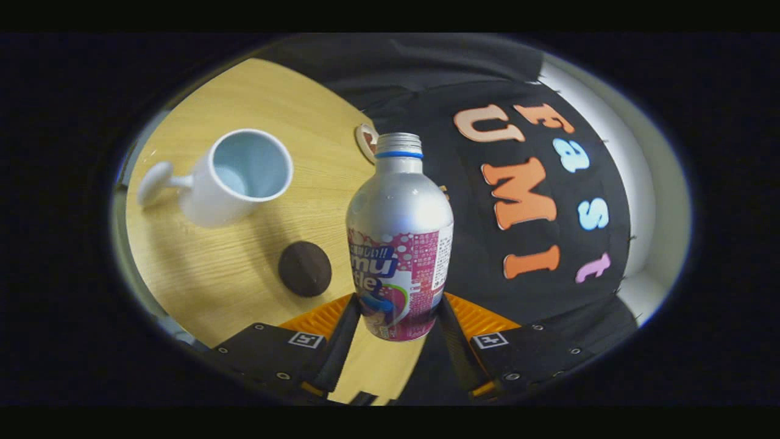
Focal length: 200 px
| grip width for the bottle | 61 mm |
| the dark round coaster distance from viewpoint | 263 mm |
